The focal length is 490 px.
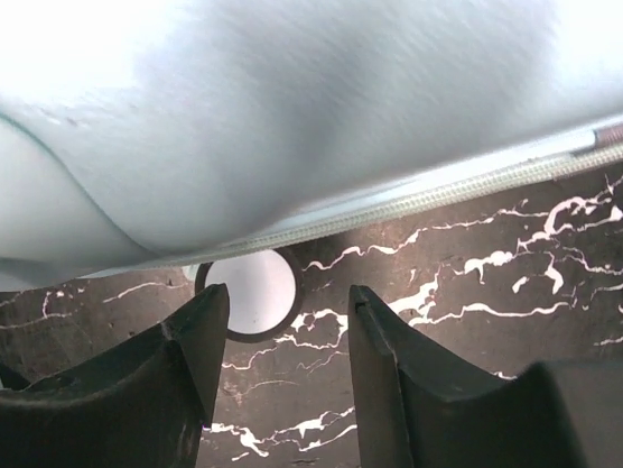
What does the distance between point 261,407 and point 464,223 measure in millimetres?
165

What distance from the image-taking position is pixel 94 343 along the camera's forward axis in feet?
0.976

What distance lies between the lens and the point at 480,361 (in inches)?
11.38

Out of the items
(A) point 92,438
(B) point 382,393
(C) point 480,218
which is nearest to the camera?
(A) point 92,438

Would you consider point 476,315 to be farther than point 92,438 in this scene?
Yes

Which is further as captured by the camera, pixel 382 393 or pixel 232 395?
pixel 232 395

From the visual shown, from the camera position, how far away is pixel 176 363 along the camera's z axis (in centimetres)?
9.2

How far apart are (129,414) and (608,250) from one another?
0.954ft

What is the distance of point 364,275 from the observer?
0.287 metres

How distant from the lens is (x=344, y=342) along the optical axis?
291mm

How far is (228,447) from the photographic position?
11.81 inches

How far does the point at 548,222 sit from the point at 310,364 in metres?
0.162

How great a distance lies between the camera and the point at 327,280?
0.946 feet

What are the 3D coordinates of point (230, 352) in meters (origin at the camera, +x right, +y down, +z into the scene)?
(-0.049, 0.072, 0.295)

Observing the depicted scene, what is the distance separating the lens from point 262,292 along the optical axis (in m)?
0.281

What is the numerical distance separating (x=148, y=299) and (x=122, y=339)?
3.1cm

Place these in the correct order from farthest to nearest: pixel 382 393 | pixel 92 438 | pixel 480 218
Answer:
pixel 480 218
pixel 382 393
pixel 92 438

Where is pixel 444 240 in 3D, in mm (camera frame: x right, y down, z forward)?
(77, 4, 284)

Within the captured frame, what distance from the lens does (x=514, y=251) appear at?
28.3 cm

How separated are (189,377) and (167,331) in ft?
0.035

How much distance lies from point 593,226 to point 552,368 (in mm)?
285

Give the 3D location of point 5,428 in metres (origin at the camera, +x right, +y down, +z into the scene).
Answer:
(-0.028, 0.018, 0.044)
